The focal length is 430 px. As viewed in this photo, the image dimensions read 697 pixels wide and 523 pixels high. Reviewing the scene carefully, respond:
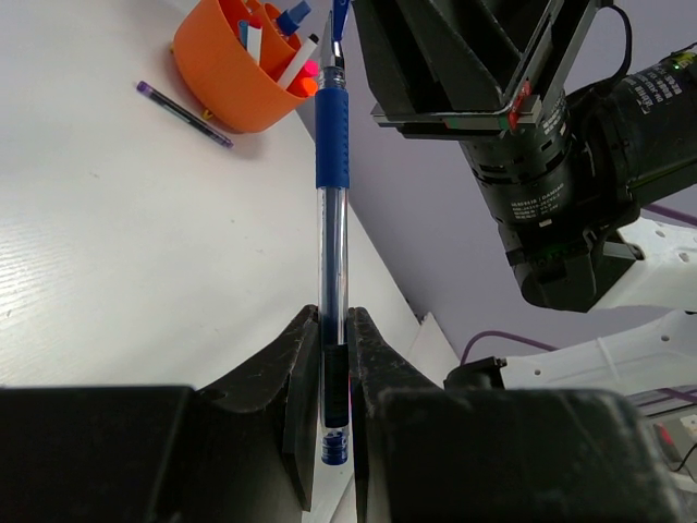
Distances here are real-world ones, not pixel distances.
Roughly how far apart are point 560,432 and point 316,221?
0.572 metres

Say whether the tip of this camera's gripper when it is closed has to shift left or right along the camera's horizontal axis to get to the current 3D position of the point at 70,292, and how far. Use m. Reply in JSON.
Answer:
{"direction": "left", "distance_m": 0.175}

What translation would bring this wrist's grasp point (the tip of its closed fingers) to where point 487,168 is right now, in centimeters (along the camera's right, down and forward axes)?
(7.9, -7.0, 7.9)

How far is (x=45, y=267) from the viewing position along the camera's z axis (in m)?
0.265

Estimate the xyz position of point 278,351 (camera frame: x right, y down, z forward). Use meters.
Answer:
(-0.017, 0.020, 0.100)

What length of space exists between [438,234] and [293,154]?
28.8 cm

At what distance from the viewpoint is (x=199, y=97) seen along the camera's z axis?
460 mm

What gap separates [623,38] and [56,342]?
715 mm

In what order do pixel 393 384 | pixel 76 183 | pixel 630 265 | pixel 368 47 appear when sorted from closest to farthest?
pixel 393 384 → pixel 368 47 → pixel 630 265 → pixel 76 183

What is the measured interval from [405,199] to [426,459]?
29.00 inches

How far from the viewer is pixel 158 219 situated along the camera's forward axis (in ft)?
1.177

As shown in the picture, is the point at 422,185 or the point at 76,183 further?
the point at 422,185

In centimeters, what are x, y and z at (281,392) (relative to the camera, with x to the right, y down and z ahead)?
(-1.2, 2.2, 7.6)

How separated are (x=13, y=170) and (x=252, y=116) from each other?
25.6cm

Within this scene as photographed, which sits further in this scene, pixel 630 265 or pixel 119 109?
pixel 119 109

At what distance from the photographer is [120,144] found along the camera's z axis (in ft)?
1.181

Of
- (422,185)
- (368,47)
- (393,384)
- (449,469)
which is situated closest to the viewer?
(449,469)

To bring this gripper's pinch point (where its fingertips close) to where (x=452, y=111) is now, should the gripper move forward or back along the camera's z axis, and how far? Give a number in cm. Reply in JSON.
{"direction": "forward", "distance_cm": 2.2}

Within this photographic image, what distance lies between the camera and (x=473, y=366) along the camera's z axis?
48.1cm

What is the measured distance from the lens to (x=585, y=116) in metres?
0.226

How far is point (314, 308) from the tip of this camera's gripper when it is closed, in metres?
0.011

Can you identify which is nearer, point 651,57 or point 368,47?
point 368,47

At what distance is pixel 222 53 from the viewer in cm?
42.6

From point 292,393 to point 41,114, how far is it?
0.342 m

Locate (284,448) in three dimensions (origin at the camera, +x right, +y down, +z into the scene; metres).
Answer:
(-0.012, 0.032, 0.075)

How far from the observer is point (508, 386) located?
449mm

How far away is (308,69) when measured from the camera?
0.484 m
